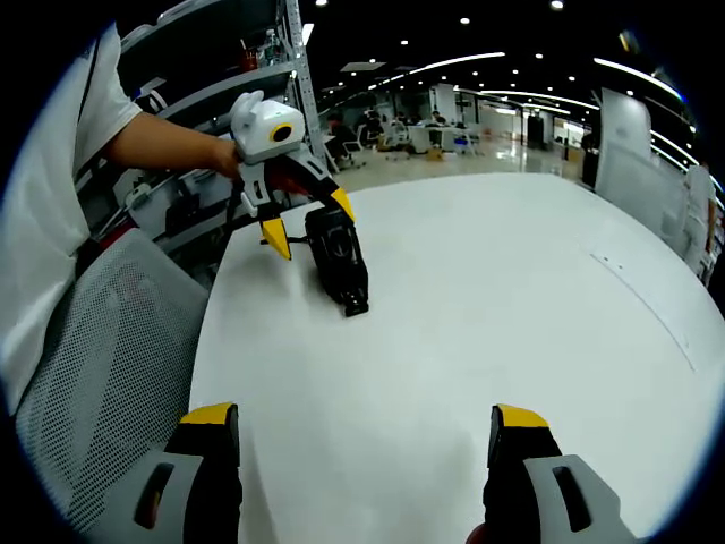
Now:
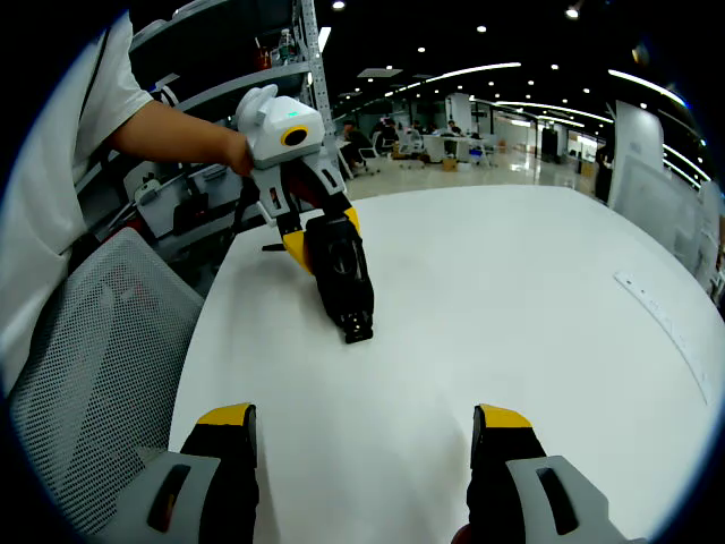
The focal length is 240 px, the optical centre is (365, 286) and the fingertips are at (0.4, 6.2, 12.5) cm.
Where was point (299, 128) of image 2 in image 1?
[285, 125]
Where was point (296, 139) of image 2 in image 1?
[282, 136]
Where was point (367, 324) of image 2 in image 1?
[363, 299]
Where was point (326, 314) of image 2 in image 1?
[327, 294]
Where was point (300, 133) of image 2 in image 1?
[286, 129]
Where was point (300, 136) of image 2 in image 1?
[286, 132]
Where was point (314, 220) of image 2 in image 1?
[313, 212]
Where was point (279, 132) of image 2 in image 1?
[267, 129]
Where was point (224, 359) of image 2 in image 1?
[233, 350]
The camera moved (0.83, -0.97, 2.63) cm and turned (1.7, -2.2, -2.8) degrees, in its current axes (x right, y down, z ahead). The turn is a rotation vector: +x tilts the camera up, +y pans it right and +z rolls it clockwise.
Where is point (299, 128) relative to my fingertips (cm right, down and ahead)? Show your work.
Same point in image 1: (285, 125)
Lens distortion: too large to triangulate
Estimated depth ≈ 18.8 cm
Right of the camera ≈ -6.3 cm
Down from the camera ≈ -15.1 cm
From the fingertips = (right, down, depth) − fingertips = (-6.3, -15.1, 18.8) − (0.4, 6.2, 12.5) = (-6.7, -21.3, 6.3) cm
Would closing now pinch that exact spot? no
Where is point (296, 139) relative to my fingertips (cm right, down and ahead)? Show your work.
Same point in image 1: (282, 136)
Lens distortion: too large to triangulate
Estimated depth ≈ 19.9 cm
Right of the camera ≈ -6.9 cm
Down from the camera ≈ -14.5 cm
From the fingertips = (right, down, depth) − fingertips = (-6.9, -14.5, 19.9) − (0.4, 6.2, 12.5) = (-7.3, -20.7, 7.4) cm
Would closing now pinch that exact spot? no
